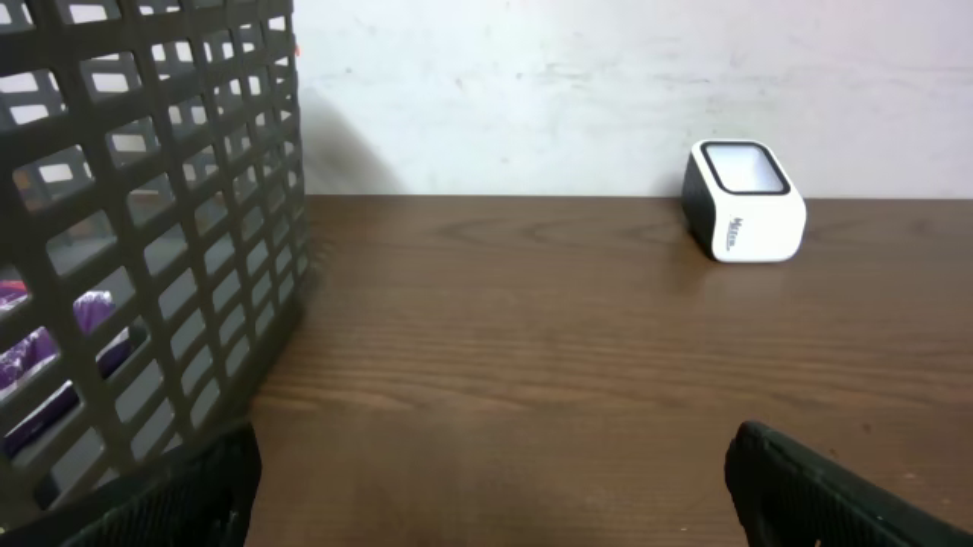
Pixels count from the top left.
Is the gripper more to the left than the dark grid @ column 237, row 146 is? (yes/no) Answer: No
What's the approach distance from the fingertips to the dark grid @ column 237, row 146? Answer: Approx. 193 mm
